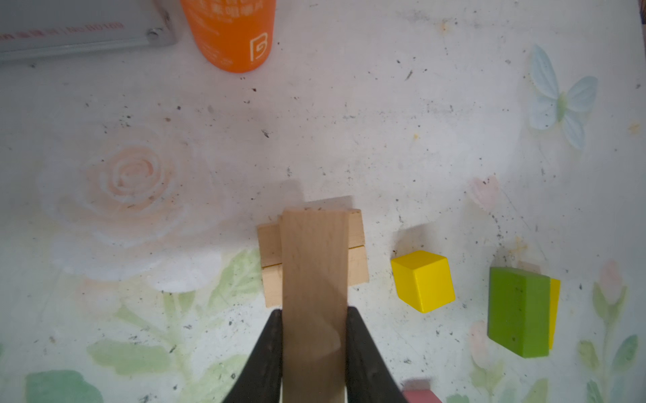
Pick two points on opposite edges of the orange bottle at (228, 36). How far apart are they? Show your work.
True size ≈ 4.6 cm
Opposite edges: (193, 36), (272, 36)
Size in the image = 272 − 193 = 79 px
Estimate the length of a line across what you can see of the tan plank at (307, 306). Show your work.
True size ≈ 2.4 cm
Opposite edges: (283, 306), (347, 306)
Size in the image = 347 − 283 = 64 px
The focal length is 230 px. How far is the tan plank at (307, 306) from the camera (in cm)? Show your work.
Depth = focal length × true size ÷ size in the image = 230 × 2.4 ÷ 64 = 8.6 cm
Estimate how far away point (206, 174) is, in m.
0.15
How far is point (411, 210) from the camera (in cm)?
19.3
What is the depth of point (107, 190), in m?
0.14
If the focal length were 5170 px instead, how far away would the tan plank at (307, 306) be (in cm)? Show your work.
Depth = focal length × true size ÷ size in the image = 5170 × 2.4 ÷ 64 = 193.9 cm
